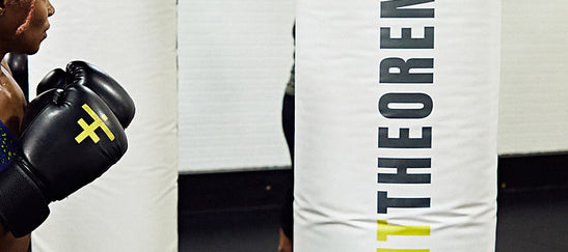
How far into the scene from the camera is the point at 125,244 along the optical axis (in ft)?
9.55

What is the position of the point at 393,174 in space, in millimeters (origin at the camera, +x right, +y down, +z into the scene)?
(247, 111, 2055)

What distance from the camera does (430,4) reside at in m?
2.01

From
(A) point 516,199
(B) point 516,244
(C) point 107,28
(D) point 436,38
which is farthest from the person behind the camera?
(A) point 516,199

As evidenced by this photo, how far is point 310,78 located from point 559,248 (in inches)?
151

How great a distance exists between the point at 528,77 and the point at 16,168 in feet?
20.2

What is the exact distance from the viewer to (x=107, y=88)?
2.00m

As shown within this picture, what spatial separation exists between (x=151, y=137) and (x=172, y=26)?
39 cm

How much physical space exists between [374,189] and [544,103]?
5.69m

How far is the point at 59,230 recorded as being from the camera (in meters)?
2.88

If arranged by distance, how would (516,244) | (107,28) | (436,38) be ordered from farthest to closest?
(516,244)
(107,28)
(436,38)

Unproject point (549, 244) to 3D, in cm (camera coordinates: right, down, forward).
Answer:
(163, 73, 564)

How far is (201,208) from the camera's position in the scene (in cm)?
618

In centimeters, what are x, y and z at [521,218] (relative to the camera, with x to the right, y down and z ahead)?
(167, 65, 642)

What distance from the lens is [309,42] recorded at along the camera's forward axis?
2152 mm

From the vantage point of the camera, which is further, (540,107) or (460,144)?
(540,107)

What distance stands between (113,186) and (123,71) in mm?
376

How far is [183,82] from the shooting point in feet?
19.9

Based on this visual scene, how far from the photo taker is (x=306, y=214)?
2210 mm

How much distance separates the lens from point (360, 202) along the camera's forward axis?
6.81 feet

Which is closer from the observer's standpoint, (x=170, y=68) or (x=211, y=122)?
(x=170, y=68)

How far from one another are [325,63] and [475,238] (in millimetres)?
541

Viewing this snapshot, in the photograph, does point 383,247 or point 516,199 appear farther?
point 516,199
